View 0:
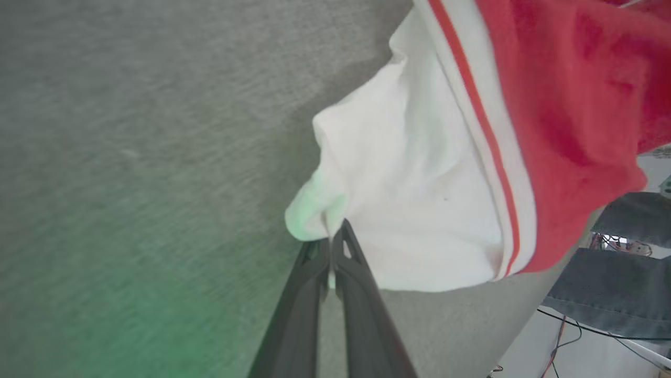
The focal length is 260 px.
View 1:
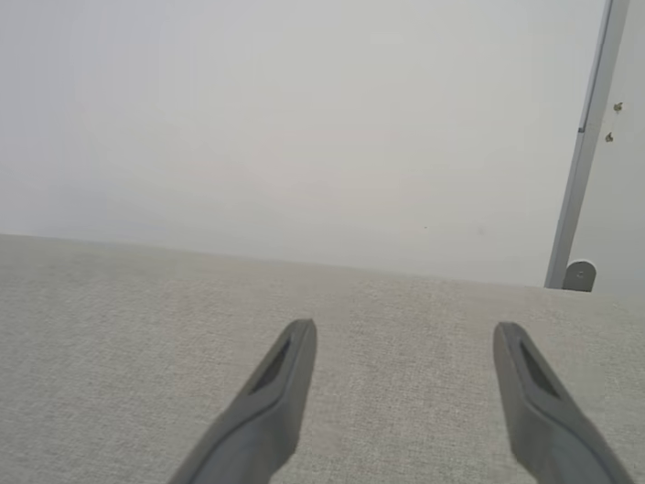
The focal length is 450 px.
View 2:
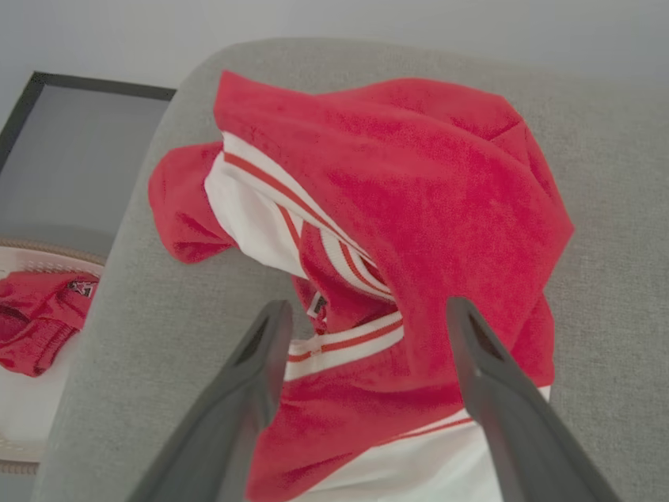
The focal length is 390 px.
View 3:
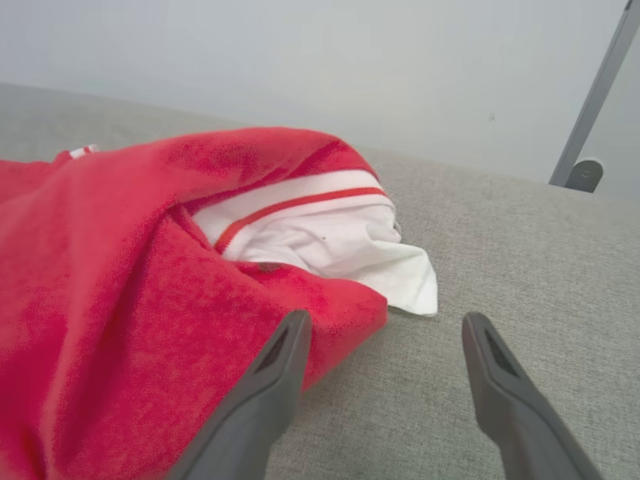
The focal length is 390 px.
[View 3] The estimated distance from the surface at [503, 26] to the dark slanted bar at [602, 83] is 5.4 in.
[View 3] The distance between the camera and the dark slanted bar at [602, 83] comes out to 15.9 in.
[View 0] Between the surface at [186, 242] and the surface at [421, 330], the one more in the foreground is the surface at [186, 242].
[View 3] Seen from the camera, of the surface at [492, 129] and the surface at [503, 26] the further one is the surface at [492, 129].
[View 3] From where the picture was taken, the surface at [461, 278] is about 8.4 in away.
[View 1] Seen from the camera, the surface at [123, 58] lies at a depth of 23.2 in.
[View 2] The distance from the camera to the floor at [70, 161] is 29.0 in.
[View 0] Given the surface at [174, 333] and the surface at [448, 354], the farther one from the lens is the surface at [448, 354].
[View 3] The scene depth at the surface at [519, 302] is 7.8 in.
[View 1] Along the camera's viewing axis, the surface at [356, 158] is 22.3 in out.
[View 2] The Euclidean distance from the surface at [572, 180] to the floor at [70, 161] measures 31.8 in.
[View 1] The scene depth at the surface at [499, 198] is 21.2 in.
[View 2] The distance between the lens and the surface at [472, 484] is 7.3 in.
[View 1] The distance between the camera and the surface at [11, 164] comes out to 27.2 in.
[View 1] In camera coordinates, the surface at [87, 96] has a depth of 24.4 in.
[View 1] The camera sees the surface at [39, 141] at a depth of 26.2 in.
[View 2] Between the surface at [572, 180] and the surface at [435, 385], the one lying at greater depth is the surface at [572, 180].
